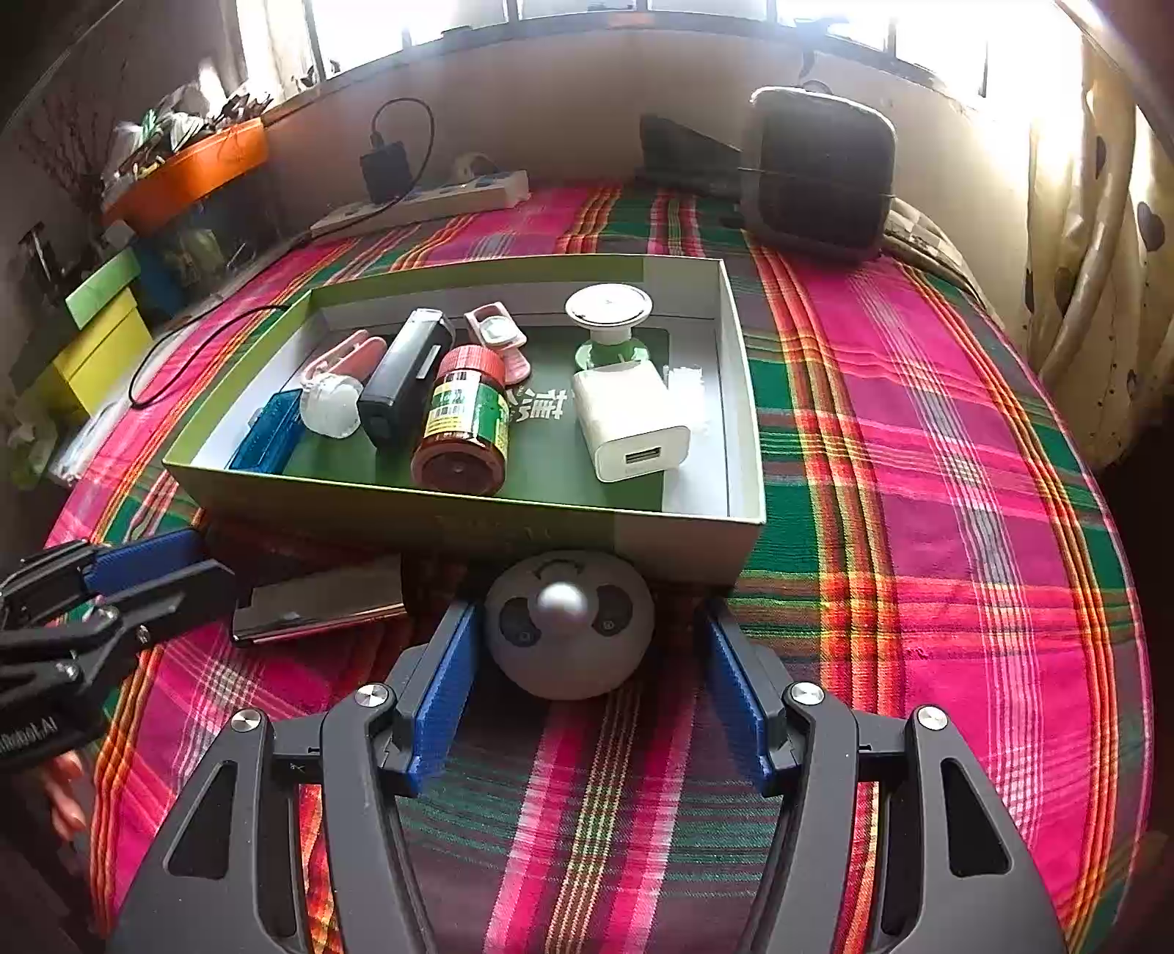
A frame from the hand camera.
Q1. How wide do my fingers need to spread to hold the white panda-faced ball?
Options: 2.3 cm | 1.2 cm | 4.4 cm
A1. 4.4 cm

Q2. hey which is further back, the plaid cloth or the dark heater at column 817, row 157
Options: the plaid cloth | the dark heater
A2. the dark heater

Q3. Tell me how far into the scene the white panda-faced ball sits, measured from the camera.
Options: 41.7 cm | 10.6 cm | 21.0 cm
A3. 10.6 cm

